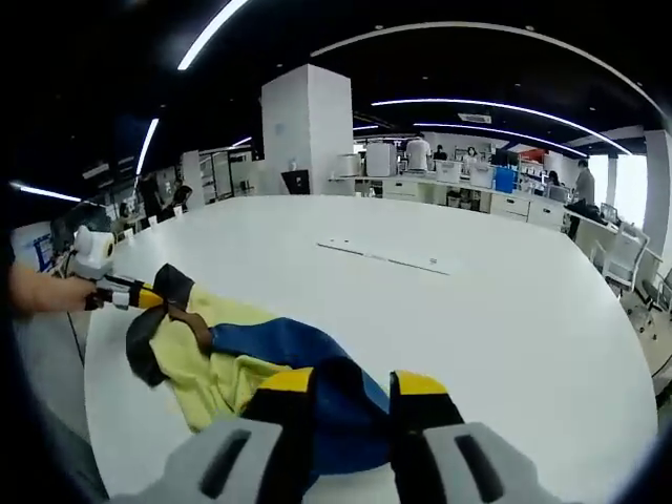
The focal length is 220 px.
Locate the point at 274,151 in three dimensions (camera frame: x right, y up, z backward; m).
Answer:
(-1.104, 1.745, -2.854)

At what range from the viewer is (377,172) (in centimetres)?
235.1

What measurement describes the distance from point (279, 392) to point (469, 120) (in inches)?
282.25

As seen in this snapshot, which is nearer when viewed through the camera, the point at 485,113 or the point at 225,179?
the point at 485,113

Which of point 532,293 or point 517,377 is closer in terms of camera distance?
point 517,377

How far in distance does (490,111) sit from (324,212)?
613.5cm

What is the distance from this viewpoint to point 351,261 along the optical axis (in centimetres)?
41.9

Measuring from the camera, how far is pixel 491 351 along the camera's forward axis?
19.7 centimetres

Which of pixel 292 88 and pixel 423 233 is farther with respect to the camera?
pixel 292 88

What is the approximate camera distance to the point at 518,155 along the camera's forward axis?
12.642ft

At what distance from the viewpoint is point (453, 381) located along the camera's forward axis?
17.3 cm

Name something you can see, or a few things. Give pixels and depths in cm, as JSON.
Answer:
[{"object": "broad white table", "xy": [420, 315], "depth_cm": 26.7}]

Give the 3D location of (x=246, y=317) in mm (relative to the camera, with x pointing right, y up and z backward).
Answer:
(-125, -61, -246)

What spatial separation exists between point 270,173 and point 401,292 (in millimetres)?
3357

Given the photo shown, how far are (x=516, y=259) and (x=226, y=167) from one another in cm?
722.3

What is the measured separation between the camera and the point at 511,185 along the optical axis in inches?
65.76

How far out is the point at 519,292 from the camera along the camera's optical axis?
28.7cm

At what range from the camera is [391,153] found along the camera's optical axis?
2.231 metres
